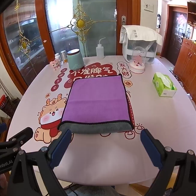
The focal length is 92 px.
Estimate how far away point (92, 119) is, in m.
0.36
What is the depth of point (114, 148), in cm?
29.4
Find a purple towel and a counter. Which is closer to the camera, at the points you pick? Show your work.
Purple towel: at (96, 102), depth ≈ 41.7 cm
Counter: at (158, 120), depth ≈ 34.9 cm
Depths: 34.9 < 41.7
Closer: counter
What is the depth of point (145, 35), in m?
0.46
